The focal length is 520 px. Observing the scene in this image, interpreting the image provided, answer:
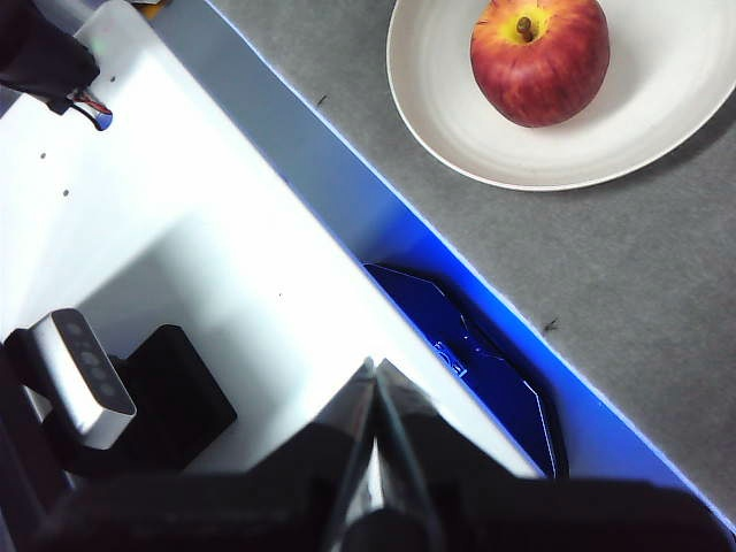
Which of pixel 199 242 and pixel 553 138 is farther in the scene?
pixel 199 242

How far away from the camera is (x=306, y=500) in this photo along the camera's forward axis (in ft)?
0.179

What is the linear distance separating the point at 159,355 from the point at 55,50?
0.258 meters

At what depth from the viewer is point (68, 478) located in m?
0.267

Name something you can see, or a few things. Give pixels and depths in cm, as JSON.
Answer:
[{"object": "white bench", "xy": [174, 230], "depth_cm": 39.1}]

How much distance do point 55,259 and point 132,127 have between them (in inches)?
5.01

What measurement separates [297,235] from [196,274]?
8.5cm

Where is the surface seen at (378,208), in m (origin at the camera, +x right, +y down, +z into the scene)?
(0.004, -0.150, 1.184)

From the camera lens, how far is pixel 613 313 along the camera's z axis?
28.1 centimetres

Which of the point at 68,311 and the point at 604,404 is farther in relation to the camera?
the point at 68,311

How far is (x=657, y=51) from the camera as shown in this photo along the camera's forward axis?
11.54 inches

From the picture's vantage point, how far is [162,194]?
0.401 meters

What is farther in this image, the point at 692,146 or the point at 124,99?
the point at 124,99

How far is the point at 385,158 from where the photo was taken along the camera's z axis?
34.4 cm

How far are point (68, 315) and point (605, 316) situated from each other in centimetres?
31.5

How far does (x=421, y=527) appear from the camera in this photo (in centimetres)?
7.9

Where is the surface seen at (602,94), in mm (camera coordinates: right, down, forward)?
(131, -104, 303)

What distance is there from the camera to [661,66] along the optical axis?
0.951 ft
